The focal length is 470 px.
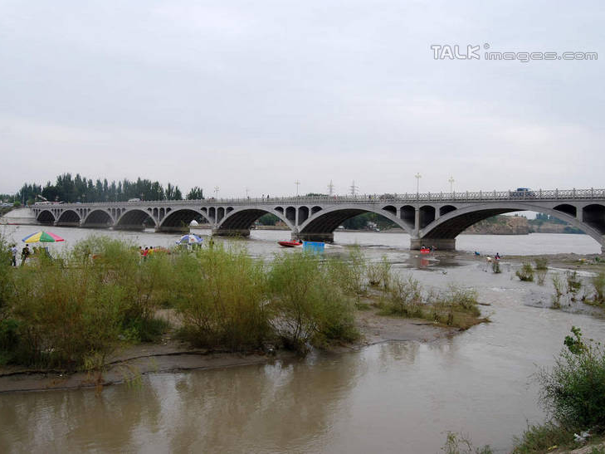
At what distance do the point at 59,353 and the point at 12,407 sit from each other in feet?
5.94

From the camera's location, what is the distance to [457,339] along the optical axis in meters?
18.6

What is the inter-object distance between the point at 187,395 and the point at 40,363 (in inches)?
169

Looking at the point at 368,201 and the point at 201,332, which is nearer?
the point at 201,332

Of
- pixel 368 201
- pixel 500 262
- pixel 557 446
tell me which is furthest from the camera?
pixel 368 201

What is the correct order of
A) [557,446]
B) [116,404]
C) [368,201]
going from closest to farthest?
[557,446] < [116,404] < [368,201]

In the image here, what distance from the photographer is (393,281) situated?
2568cm

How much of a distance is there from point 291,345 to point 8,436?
8304 mm

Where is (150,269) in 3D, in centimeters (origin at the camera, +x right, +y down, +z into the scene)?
(-531, 148, 1637)

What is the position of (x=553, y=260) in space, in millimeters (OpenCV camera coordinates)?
(29897, 3958, 55771)

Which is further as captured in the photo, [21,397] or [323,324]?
[323,324]

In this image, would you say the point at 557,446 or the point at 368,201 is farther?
the point at 368,201

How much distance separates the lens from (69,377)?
500 inches

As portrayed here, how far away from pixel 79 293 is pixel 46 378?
256cm

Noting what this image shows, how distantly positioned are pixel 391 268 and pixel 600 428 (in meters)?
35.1

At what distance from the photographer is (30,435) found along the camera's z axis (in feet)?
33.2

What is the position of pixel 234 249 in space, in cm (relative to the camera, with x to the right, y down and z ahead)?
(-227, 75, 1564)

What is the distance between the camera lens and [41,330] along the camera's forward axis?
12503mm

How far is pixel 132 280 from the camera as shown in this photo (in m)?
15.8

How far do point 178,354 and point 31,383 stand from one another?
161 inches

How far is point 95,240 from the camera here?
1699 cm

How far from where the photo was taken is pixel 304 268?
612 inches

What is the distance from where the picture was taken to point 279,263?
15.8 m
